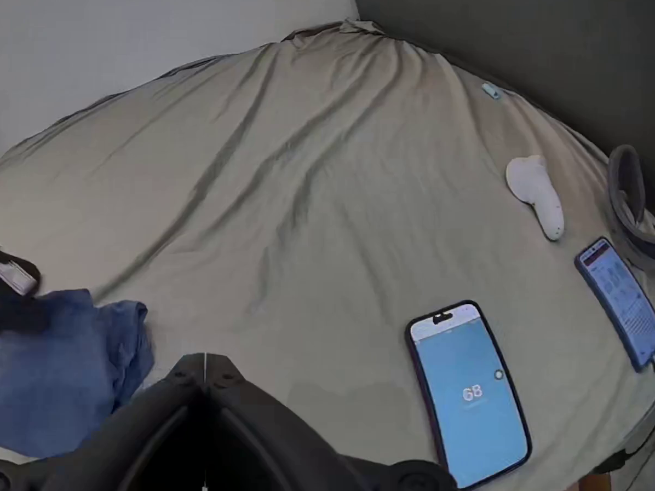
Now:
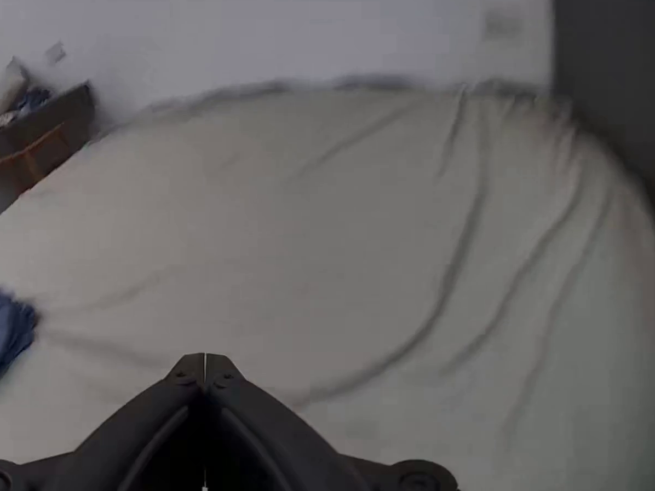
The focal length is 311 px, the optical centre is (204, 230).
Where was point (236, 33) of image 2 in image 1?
[63, 61]
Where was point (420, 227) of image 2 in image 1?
[191, 162]
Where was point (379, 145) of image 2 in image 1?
[175, 115]
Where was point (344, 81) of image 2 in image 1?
[163, 73]
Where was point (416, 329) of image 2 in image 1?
[176, 231]
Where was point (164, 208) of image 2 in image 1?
[16, 222]
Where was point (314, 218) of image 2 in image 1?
[113, 186]
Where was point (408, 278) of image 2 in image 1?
[174, 200]
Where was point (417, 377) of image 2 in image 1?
[176, 262]
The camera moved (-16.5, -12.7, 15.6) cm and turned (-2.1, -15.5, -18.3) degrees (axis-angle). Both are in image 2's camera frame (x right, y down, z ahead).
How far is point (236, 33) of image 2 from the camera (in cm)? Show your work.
In image 1: (63, 61)
Lens distortion: too large to triangulate
Depth: about 112.8 cm
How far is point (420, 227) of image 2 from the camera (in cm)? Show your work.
In image 1: (191, 162)
Lens distortion: too large to triangulate
Depth: about 42.1 cm
